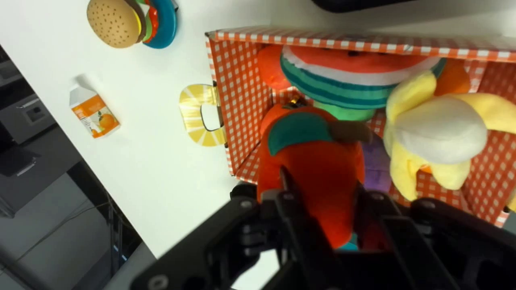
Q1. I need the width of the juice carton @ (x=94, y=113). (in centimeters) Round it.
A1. 6 cm.

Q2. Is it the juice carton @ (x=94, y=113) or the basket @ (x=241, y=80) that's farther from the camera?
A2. The juice carton.

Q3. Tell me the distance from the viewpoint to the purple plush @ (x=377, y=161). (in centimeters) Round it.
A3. 28 cm.

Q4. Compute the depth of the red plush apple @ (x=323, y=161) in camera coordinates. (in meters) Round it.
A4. 0.15 m.

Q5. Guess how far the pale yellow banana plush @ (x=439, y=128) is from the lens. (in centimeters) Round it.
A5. 20 cm.

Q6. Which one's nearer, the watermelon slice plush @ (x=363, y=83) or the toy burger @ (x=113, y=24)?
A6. The watermelon slice plush.

